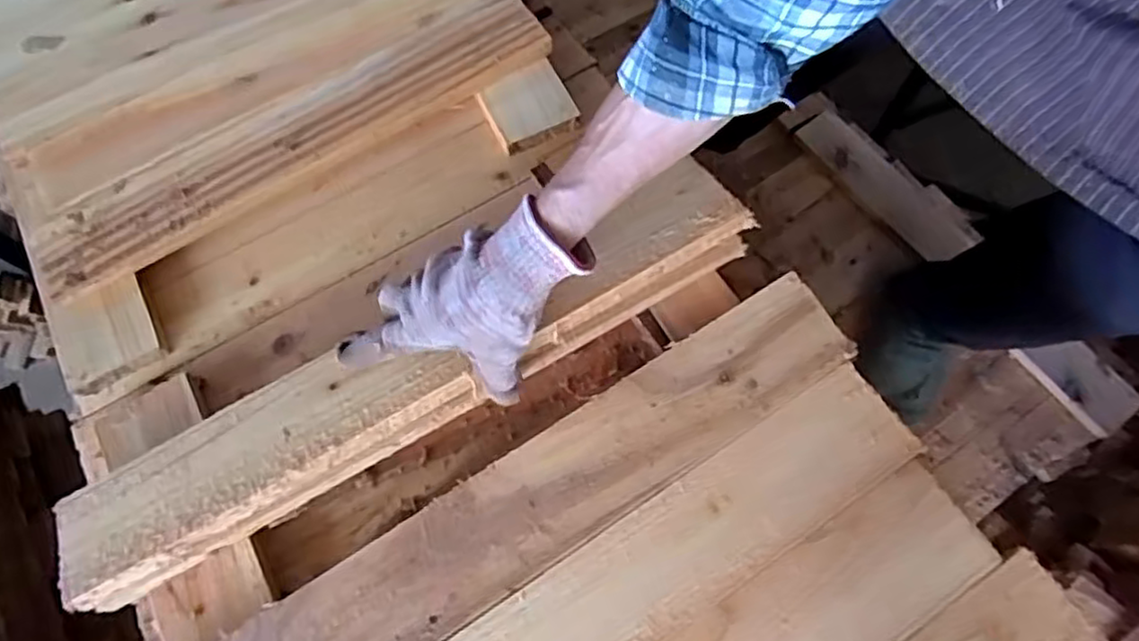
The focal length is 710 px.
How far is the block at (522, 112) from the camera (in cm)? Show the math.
Opposite edges: (492, 128), (566, 89)
Physical span: about 7.4 cm
Span in pixels = sqrt((566 - 492)^2 + (128 - 89)^2) = 84 px
Distance = focal length * physical span / span in pixels = 710 * 7.4 / 84 = 62.5 cm
